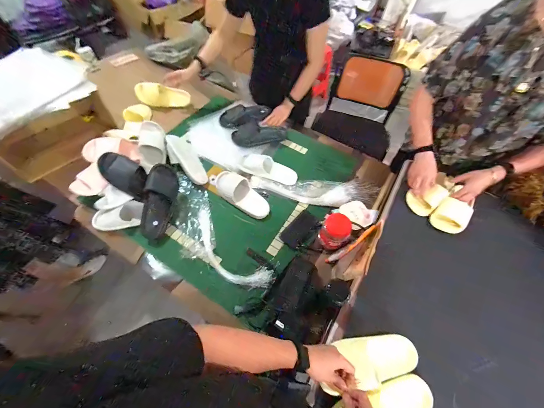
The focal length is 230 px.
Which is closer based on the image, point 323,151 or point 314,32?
point 314,32

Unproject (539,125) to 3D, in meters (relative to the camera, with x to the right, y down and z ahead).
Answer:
(0.785, -0.232, 0.677)

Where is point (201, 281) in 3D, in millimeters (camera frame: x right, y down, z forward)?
(-241, 265, 785)

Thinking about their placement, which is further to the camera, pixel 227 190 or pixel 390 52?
pixel 390 52

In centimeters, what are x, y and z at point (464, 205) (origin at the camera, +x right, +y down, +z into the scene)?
(66.9, 0.5, 80.0)

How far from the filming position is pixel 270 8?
0.93 meters

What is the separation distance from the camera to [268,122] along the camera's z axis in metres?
1.14

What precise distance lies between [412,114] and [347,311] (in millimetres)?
749

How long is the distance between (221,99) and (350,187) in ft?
2.57

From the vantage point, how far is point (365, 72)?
2.02 metres

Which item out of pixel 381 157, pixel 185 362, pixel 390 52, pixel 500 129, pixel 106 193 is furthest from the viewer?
pixel 390 52

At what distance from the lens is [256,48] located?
1129mm

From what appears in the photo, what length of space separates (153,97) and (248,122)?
0.54 metres

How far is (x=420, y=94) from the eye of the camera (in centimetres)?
82.8

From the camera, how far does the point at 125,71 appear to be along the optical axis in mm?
1344

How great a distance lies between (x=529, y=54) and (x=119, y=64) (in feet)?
5.76

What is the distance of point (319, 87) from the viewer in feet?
7.07

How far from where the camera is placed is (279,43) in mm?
1000

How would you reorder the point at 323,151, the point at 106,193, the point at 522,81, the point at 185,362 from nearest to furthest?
the point at 185,362, the point at 522,81, the point at 106,193, the point at 323,151

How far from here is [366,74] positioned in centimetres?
203.1

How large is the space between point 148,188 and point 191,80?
0.70 metres

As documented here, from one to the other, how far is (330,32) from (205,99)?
1717 millimetres
